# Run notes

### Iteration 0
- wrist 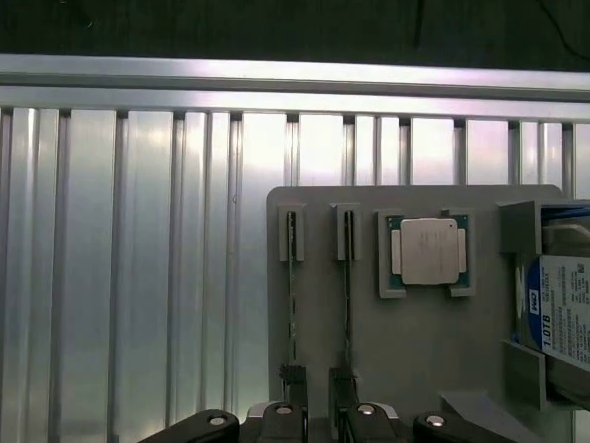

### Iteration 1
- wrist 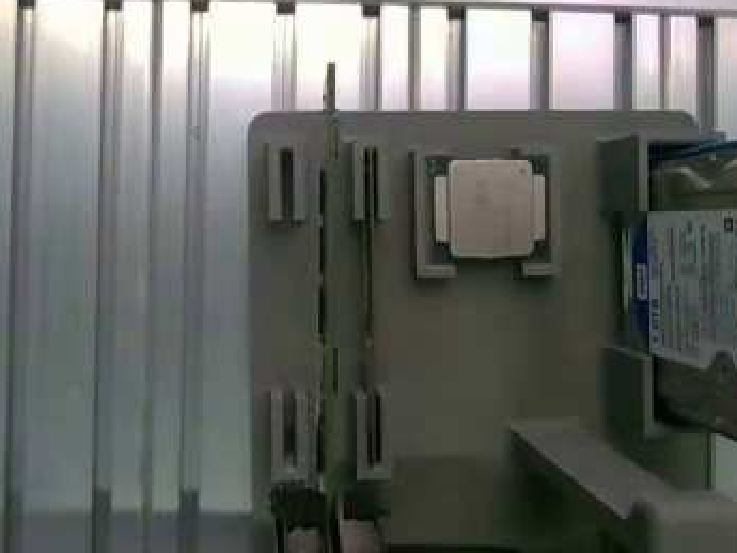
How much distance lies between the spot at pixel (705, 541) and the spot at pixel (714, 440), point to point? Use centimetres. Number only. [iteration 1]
16.8
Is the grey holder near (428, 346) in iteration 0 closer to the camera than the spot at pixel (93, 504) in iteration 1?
Yes.

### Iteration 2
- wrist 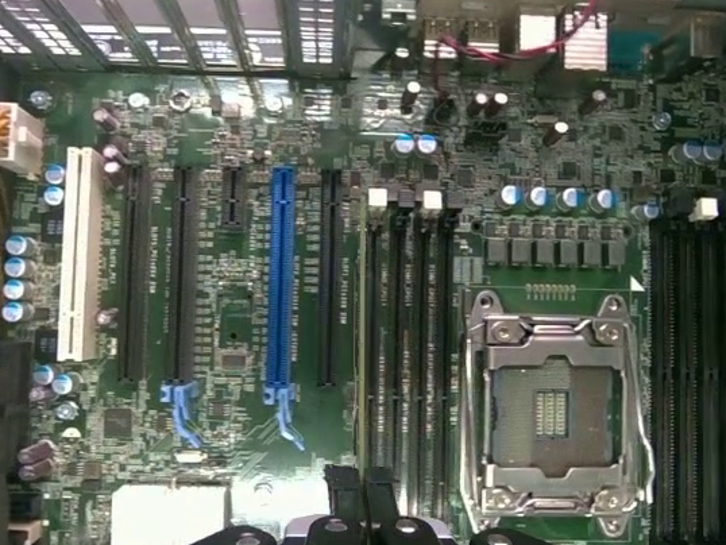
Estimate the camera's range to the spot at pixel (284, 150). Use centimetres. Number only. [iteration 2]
22.8

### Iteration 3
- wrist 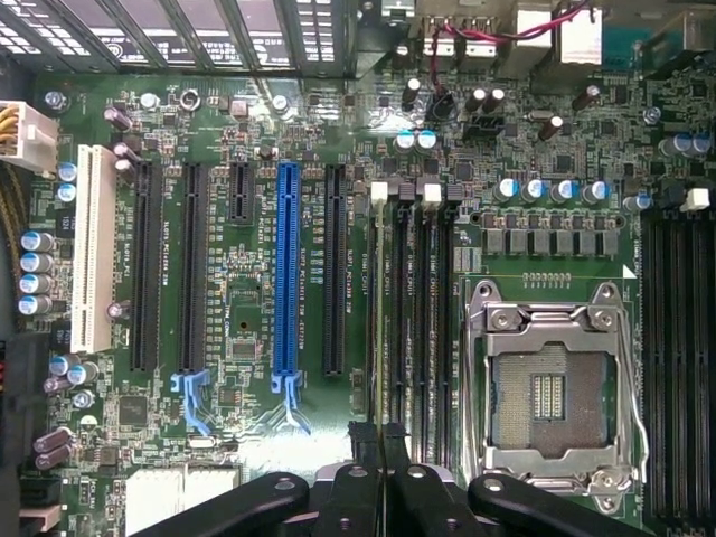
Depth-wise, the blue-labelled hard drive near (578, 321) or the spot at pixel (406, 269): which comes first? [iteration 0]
blue-labelled hard drive near (578, 321)
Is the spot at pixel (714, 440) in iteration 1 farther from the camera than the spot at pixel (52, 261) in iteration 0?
Yes.
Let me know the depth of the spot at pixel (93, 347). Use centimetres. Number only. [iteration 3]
17.7
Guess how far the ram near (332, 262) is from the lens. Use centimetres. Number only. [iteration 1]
37.8
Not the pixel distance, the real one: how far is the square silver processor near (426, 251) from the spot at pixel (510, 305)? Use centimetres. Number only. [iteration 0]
7.5
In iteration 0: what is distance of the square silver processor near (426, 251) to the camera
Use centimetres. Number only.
25.4
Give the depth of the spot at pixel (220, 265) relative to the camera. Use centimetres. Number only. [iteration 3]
19.4
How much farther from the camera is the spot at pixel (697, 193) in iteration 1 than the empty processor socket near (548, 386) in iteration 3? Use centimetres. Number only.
13.2
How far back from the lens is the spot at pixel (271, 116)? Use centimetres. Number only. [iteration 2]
22.9
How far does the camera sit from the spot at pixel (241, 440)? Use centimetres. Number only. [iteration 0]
9.8
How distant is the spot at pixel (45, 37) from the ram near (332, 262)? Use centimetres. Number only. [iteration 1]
16.7
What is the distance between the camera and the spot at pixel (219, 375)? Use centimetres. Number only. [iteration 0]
26.8
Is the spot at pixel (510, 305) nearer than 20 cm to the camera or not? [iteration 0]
No.
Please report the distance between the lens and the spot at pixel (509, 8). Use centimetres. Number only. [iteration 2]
21.3
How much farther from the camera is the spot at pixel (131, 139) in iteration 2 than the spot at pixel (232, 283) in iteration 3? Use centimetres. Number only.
3.0
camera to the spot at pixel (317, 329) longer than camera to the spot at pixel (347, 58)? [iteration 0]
No.
